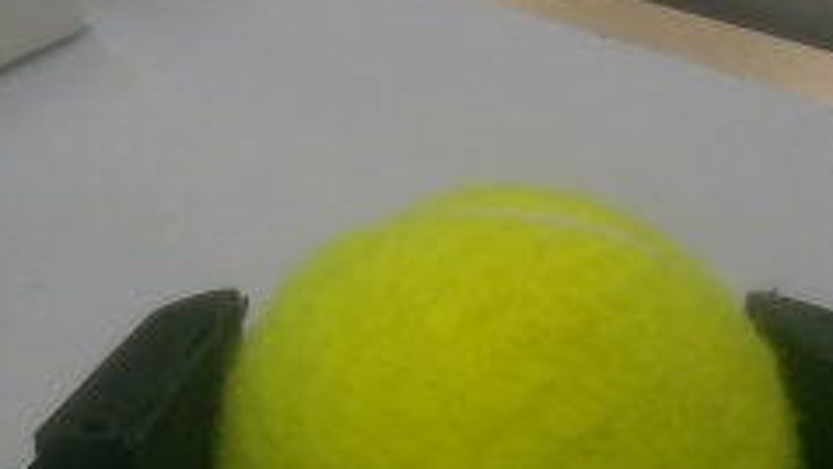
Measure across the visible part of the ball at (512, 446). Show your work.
Real size ≈ 6.3 cm
Edges: (218, 446), (796, 446)
Size in pixels = 796 - 218 = 578 px
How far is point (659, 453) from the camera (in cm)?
7.3
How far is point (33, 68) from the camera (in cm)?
35.9
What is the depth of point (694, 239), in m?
0.276
